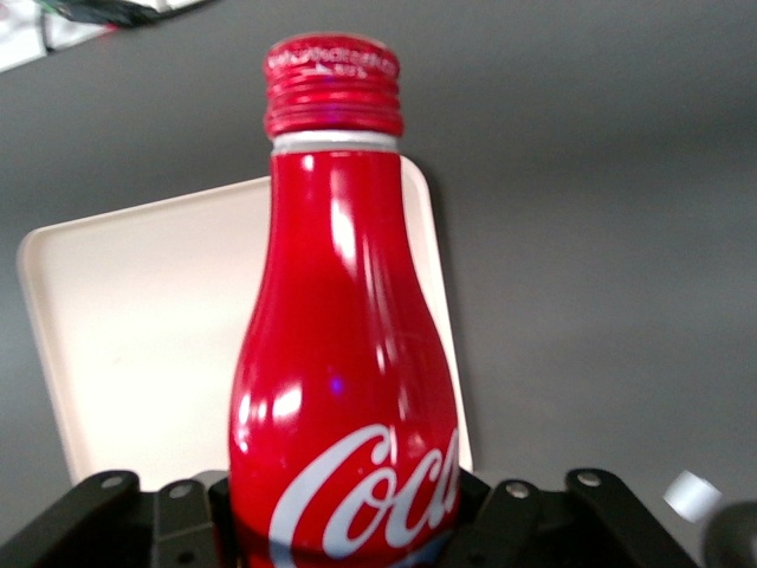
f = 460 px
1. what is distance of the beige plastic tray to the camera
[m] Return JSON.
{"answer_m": 0.39}
